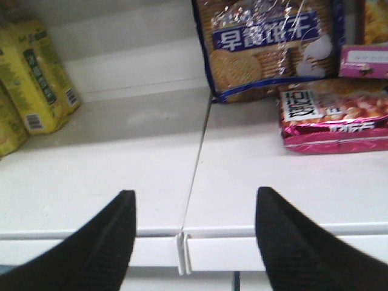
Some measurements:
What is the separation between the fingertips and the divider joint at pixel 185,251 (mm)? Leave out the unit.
150
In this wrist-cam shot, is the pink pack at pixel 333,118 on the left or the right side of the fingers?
right
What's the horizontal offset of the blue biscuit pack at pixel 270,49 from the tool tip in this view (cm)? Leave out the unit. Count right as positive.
10.7
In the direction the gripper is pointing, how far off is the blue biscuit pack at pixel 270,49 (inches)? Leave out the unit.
12.6
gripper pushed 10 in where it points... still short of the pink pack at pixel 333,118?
No.
